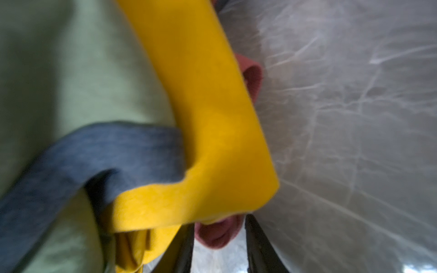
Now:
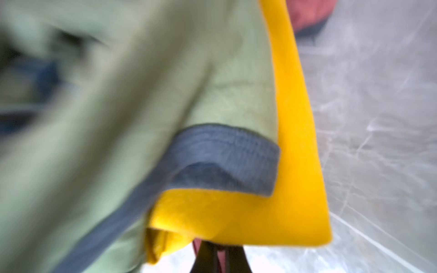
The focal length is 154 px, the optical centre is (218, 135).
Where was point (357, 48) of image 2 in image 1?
out of view
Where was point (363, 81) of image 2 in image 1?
out of view
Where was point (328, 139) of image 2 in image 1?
[311, 96]
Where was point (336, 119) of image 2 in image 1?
[318, 64]
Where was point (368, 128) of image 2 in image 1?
[372, 61]
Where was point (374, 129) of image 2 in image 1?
[383, 60]
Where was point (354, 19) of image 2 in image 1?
out of view
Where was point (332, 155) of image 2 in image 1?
[321, 118]
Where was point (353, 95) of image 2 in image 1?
[340, 20]
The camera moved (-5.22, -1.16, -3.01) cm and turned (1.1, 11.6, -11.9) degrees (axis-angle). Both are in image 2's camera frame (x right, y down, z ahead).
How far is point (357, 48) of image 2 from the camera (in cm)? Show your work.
Match in image 1: out of view, so can't triangulate
Depth by eye ≈ 12.4 cm
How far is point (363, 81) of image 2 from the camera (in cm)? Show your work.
Match in image 1: out of view, so can't triangulate
Depth by eye ≈ 12.0 cm
